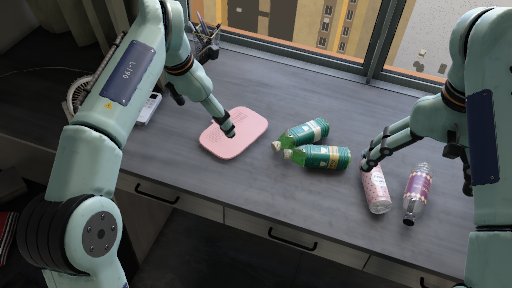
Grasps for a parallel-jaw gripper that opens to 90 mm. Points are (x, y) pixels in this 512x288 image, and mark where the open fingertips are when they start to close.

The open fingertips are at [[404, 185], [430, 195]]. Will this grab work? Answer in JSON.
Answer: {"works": true}

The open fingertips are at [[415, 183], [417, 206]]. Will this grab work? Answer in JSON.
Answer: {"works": false, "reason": "finger_hits_object"}

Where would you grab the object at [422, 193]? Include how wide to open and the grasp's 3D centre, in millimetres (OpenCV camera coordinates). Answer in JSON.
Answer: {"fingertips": [[403, 185], [431, 196]], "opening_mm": 83, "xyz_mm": [469, 136, 1194]}

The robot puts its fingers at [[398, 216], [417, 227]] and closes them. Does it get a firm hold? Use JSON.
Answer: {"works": true}

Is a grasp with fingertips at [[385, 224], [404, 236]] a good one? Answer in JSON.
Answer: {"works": false, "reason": "misses"}

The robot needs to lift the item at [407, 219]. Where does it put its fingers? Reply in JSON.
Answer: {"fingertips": [[399, 217], [416, 227]]}

